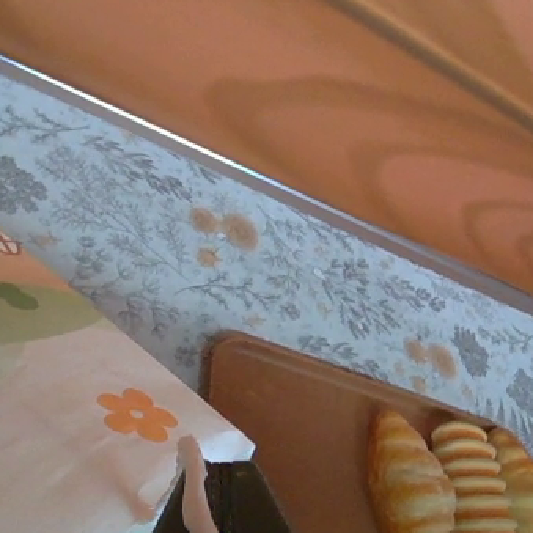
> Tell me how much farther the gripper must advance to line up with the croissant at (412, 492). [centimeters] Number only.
27.8
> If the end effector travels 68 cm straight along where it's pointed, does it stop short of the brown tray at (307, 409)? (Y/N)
N
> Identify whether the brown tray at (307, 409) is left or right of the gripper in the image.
right
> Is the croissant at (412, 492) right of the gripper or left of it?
right
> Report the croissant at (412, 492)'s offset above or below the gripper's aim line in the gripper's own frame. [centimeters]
28.4 down
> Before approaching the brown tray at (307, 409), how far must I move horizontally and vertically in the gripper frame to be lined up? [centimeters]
7.6 right / 24.9 down
